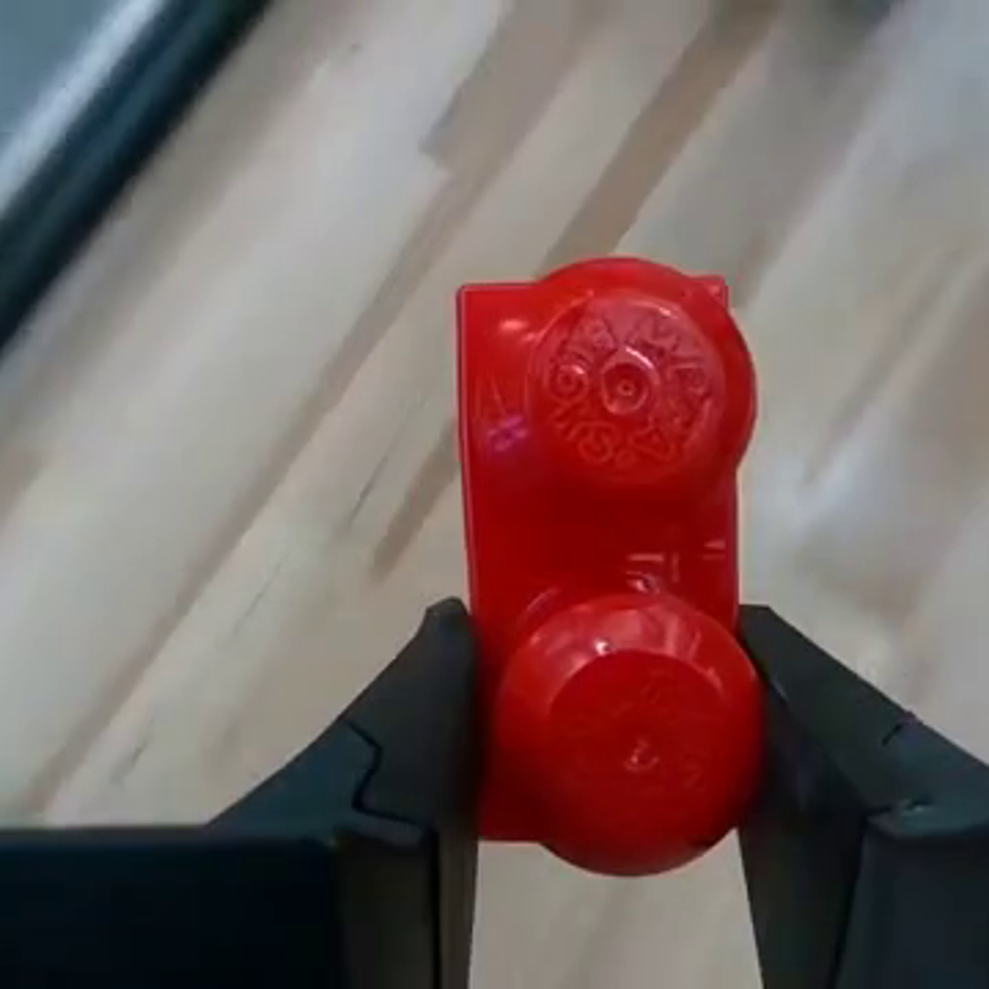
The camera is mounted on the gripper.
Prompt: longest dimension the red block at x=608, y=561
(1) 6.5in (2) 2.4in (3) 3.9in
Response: 2

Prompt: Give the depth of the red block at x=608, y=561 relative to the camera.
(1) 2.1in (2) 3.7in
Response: 2

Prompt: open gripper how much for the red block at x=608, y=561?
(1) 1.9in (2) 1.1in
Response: 2

